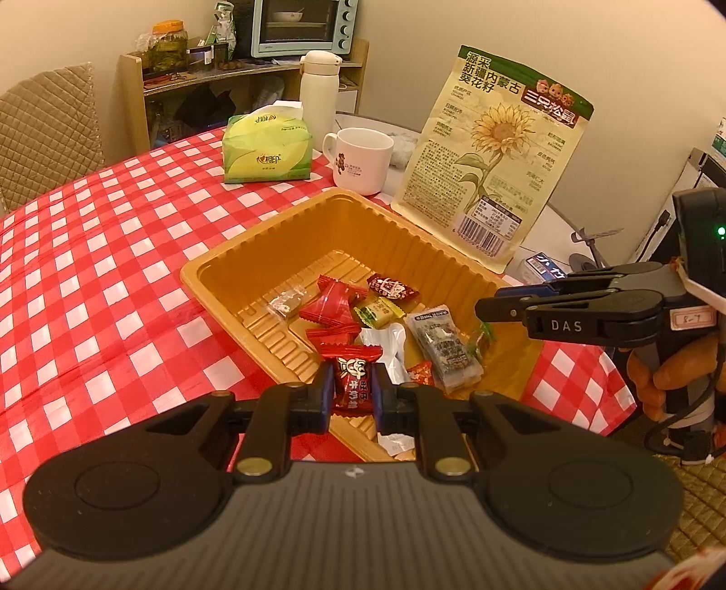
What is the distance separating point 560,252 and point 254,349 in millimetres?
502

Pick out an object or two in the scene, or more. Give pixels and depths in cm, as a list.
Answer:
- white flask [318, 91]: 51.2 cm
- orange plastic tray [263, 232]: 31.2 cm
- long grey packet [447, 350]: 29.5 cm
- red candy [356, 386]: 13.2 cm
- white mug [363, 159]: 44.4 cm
- green tissue pack [268, 150]: 45.1 cm

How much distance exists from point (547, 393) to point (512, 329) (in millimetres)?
84

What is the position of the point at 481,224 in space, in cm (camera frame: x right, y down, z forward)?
(16.3, -8.0, 40.9)

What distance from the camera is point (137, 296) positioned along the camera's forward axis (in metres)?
0.31

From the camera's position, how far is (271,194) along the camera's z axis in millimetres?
470

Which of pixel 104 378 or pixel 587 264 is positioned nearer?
pixel 104 378

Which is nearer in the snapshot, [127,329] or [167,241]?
[127,329]

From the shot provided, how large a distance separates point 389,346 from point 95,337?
0.958 feet

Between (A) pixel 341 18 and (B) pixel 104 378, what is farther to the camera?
(A) pixel 341 18

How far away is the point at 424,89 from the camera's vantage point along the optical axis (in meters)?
1.08

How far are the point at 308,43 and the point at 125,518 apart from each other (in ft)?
4.68

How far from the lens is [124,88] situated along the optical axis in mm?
852

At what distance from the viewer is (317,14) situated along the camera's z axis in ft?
3.29

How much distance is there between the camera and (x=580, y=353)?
340 mm

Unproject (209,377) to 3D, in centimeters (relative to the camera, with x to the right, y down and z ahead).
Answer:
(-12.5, 7.8, 26.6)

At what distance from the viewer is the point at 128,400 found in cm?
23.4

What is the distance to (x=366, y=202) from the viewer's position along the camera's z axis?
0.37 m
